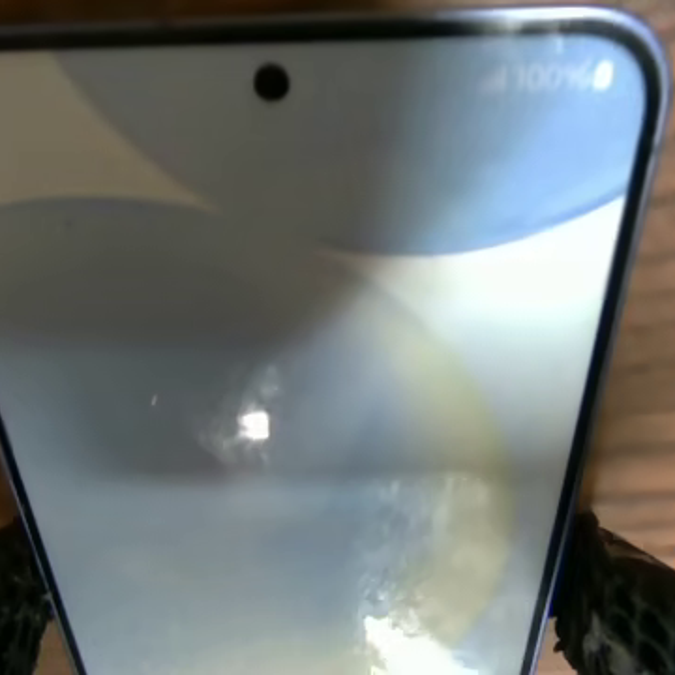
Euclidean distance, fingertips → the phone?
4.0 cm.

